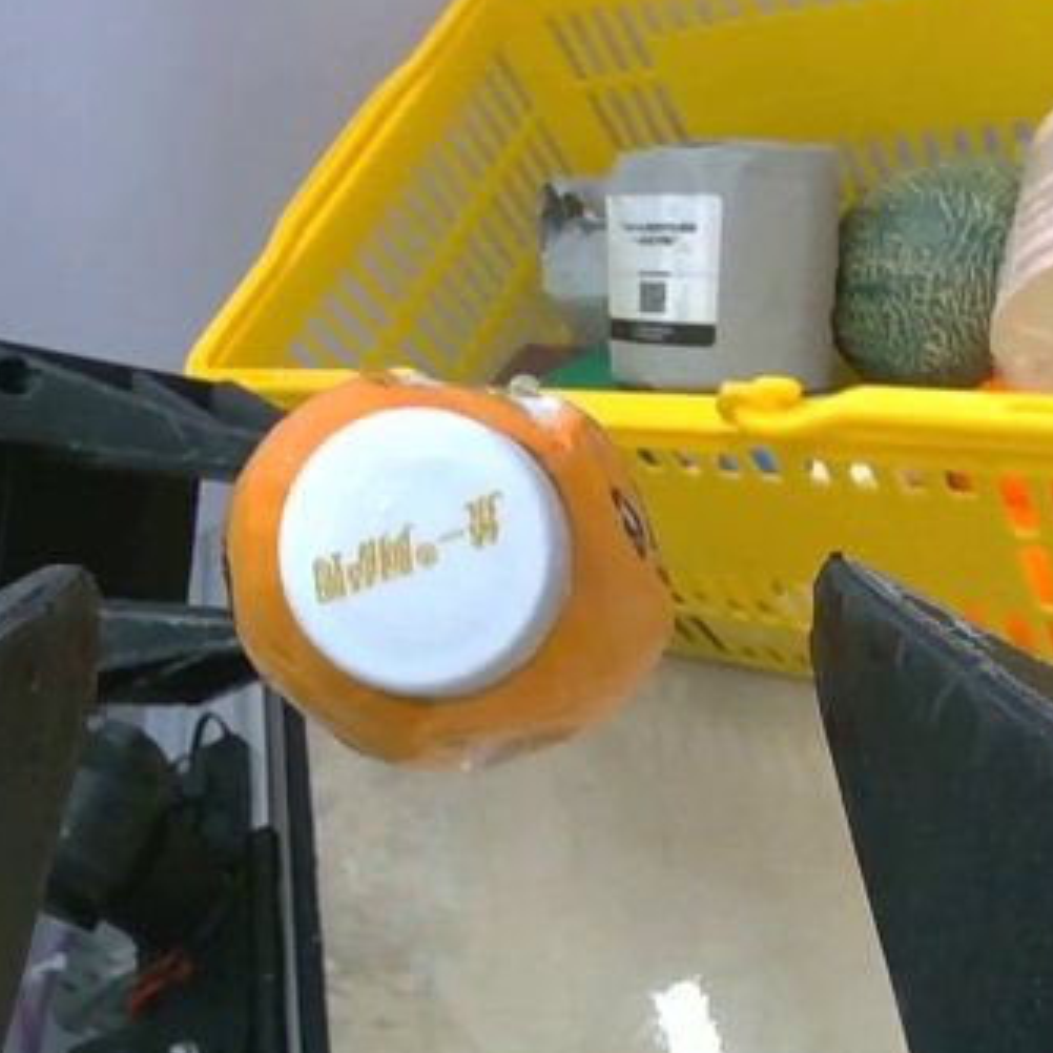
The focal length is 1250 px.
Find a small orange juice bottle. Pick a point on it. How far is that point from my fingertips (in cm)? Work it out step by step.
Where the fingertips would meet: pixel (448, 588), depth ≈ 14.9 cm
Small orange juice bottle: pixel (446, 575), depth ≈ 14.6 cm
Forward = object depth − fingertip depth = 14.6 − 14.9 = -0.3 cm
Right of the fingertips ≈ 0.0 cm
Down from the fingertips ≈ -0.2 cm
Distance = √(forward² + right² + down²) = √((-0.3)² + 0.0² + (-0.2)²) = 0.4 cm
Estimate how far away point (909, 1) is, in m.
0.57
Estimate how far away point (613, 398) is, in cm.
42.0
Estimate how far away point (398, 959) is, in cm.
59.1
